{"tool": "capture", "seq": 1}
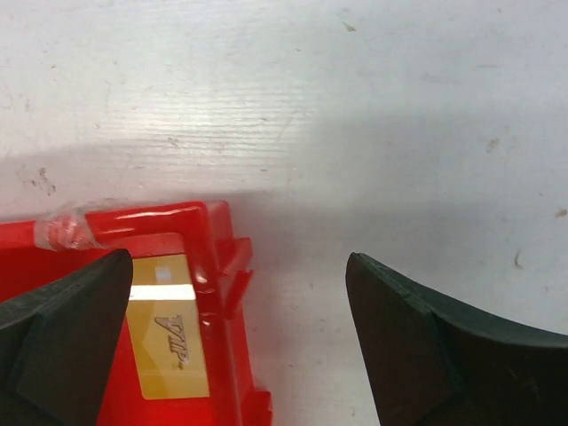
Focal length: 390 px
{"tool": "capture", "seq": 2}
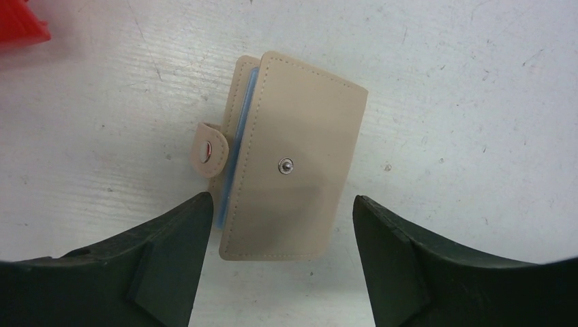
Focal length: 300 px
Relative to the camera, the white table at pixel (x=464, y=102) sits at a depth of 21 cm.
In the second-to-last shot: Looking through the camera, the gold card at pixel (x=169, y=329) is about 22 cm away.
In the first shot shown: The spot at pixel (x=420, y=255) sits 20 cm from the camera.
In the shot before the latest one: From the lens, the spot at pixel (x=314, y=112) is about 19 cm away.
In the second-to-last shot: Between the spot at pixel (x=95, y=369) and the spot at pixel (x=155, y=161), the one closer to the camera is the spot at pixel (x=95, y=369).
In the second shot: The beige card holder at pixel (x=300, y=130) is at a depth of 15 cm.
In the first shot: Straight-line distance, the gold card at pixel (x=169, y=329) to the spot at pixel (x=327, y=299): 9 cm.
